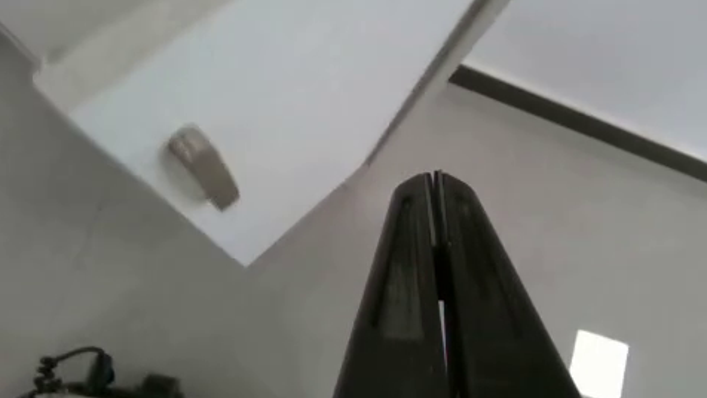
The estimated depth of the surface at x=694, y=226 from the camera is 108.5 centimeters.
The estimated depth of the surface at x=95, y=379 from the camera is 88.5 centimeters.
The estimated depth of the surface at x=652, y=236 from the camera is 107.5 centimeters.
The estimated depth of the surface at x=637, y=308 from the camera is 104.2 centimeters.
The estimated depth of the surface at x=241, y=360 from the camera is 95.3 centimeters.
